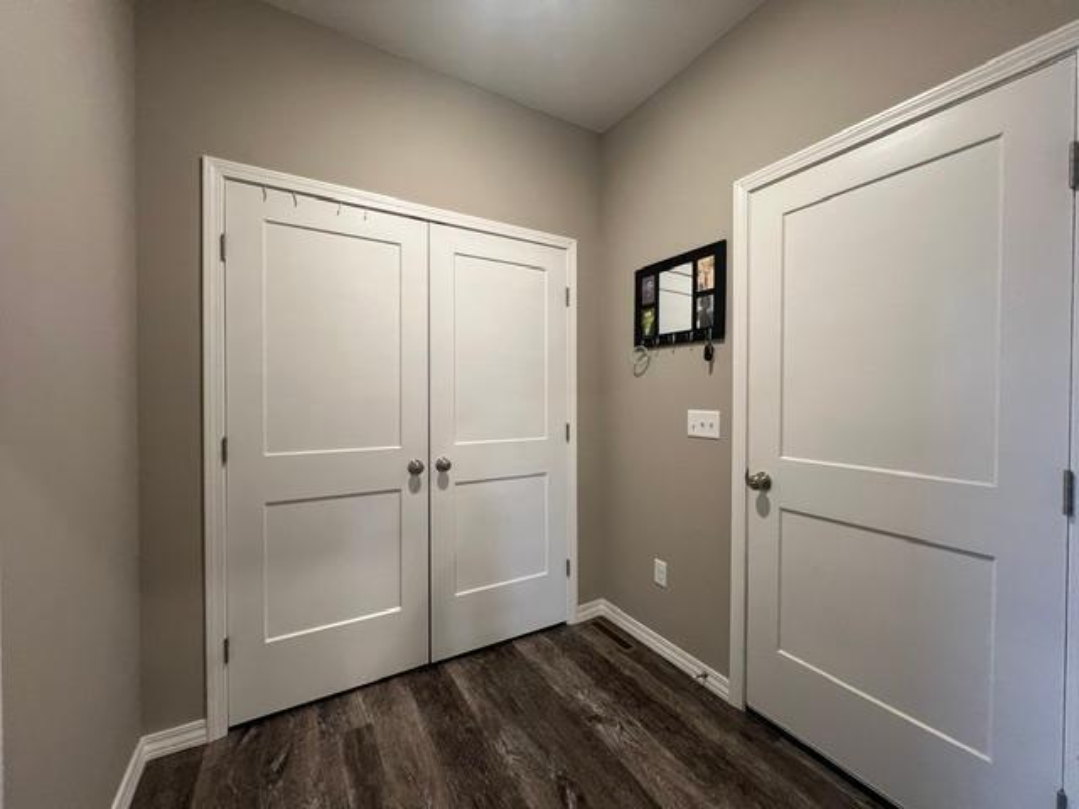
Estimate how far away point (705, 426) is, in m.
1.867
